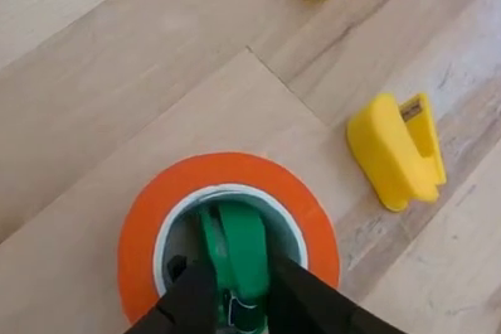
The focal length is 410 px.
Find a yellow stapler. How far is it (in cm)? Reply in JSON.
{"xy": [392, 135], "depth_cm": 13.3}
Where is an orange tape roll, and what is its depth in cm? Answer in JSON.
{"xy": [229, 175], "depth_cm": 11.2}
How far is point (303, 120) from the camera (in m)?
0.149
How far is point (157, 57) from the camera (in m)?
0.145
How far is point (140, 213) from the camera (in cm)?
10.7
